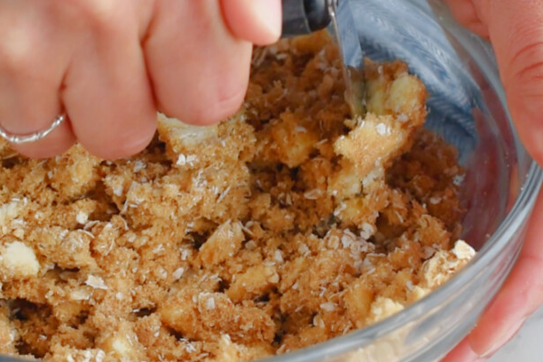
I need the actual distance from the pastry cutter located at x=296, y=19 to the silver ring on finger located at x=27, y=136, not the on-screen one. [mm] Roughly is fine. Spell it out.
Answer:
seventy-two millimetres
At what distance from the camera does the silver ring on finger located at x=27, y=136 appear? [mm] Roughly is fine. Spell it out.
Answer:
three hundred twenty millimetres
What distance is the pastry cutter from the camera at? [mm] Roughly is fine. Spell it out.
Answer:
three hundred seven millimetres
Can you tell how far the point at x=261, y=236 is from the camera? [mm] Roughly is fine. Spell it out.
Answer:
three hundred fifty-four millimetres
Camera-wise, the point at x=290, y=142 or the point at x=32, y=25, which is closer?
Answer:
the point at x=32, y=25
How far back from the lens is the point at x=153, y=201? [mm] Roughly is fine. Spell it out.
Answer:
three hundred forty-seven millimetres
